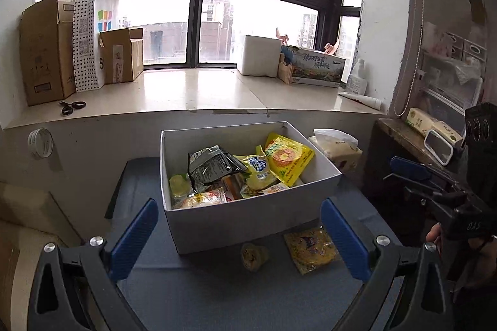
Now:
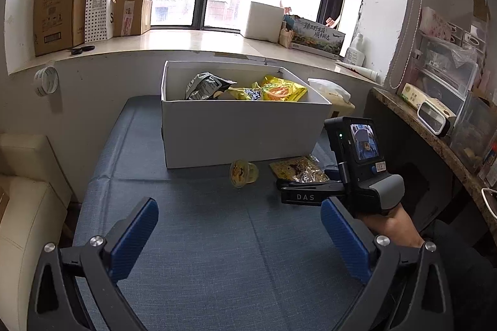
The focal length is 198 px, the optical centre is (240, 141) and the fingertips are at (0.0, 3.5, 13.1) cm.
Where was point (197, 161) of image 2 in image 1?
[207, 247]
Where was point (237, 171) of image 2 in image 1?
[248, 256]
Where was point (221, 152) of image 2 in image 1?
[231, 238]
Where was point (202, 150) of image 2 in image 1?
[213, 239]
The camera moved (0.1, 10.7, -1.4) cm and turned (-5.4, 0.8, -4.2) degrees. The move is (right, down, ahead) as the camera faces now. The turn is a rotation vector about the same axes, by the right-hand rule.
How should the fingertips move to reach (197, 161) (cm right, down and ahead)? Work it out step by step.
Match in image 1: (207, 247)
Lens distortion: too large to triangulate
Estimated depth ~ 31.4 cm
Right of the camera ~ -7.1 cm
Down from the camera ~ 3.2 cm
From the fingertips = (right, down, depth) - fingertips = (-7.1, 3.2, 31.4) - (0.0, 3.5, 13.1) = (-7.1, -0.3, 18.3) cm
Between the fingers? no
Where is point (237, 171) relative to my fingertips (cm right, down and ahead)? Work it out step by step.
Match in image 1: (248, 256)
Lens distortion: too large to triangulate
Estimated depth ~ 30.3 cm
Right of the camera = (x - centre x) * depth / focal length = (237 - 240) * 30.3 / 198 = -0.5 cm
Down from the camera = (y - centre y) * depth / focal length = (171 - 141) * 30.3 / 198 = 4.6 cm
From the fingertips = (right, down, depth) - fingertips = (-0.5, 4.6, 30.3) - (0.0, 3.5, 13.1) = (-0.5, 1.1, 17.2) cm
Between the fingers? no
